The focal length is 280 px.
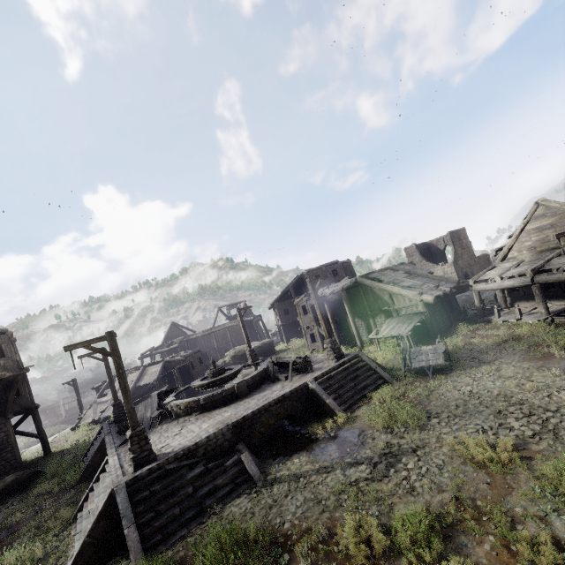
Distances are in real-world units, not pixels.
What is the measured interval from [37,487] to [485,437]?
20.5 metres

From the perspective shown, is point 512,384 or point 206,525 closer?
point 206,525

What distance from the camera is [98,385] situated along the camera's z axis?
32.9 metres

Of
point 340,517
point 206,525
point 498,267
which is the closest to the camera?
point 340,517

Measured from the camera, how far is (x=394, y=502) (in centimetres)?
676

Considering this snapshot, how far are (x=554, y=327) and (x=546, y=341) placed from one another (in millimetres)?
1873

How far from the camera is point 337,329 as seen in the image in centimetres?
2483

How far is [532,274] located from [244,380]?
16.7 metres

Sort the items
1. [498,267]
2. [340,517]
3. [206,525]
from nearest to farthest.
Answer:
[340,517] < [206,525] < [498,267]

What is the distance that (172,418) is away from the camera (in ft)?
48.3

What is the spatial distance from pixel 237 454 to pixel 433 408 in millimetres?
7393

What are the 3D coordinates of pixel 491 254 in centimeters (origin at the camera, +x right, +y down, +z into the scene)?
(4312, -574, 5834)

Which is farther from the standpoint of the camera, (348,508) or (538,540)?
(348,508)

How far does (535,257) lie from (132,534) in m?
23.5

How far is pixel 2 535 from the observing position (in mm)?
11367

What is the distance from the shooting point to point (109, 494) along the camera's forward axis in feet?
27.8

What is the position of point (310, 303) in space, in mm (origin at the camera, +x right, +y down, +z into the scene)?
(2619, 1954, 26609)

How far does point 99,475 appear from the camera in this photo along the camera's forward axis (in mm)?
11234

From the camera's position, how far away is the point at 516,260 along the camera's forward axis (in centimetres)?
1870

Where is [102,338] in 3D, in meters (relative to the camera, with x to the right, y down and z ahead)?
(-6.40, 2.00, 10.07)

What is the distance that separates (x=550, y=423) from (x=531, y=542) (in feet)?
13.3

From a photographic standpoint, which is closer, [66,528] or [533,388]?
[533,388]

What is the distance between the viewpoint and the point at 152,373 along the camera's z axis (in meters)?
30.5
